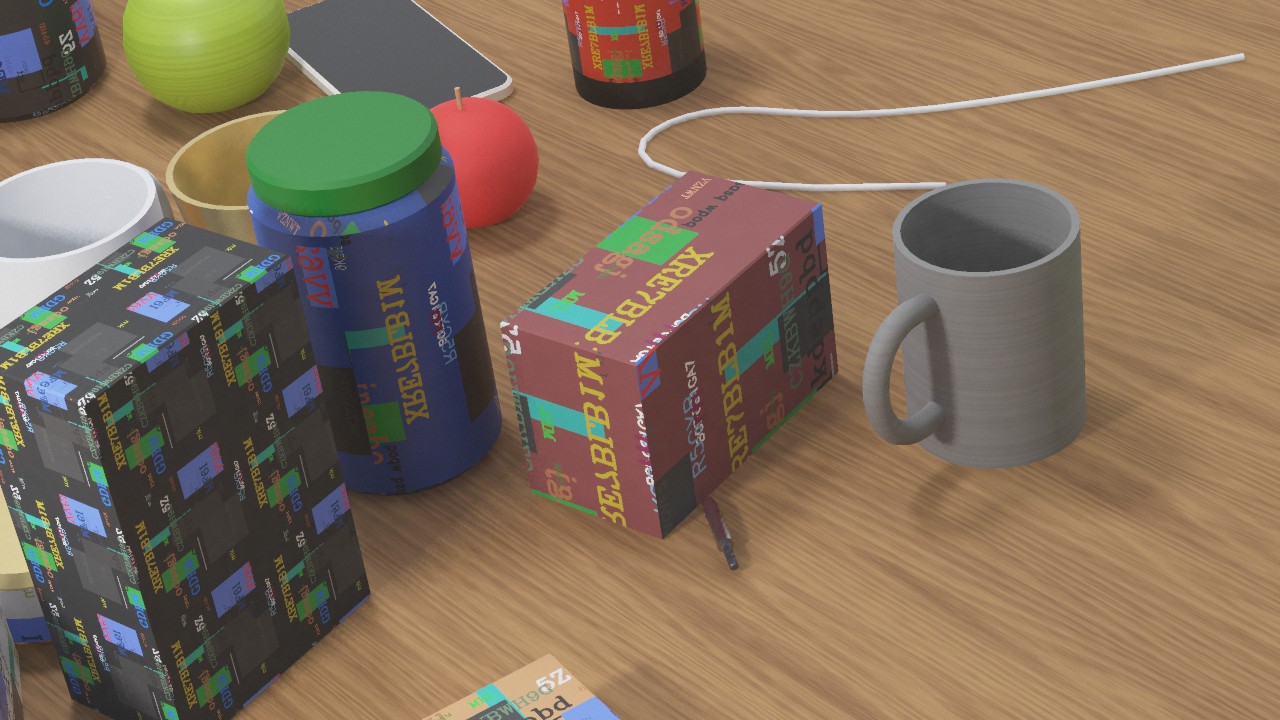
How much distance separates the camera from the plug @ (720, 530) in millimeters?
959 mm

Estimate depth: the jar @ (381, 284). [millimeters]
954 mm

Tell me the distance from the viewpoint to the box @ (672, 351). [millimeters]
941 mm

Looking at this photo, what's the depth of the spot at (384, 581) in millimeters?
970 mm

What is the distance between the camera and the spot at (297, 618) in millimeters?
930 mm

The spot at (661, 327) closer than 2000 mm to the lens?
yes

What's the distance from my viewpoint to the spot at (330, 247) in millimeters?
943 mm

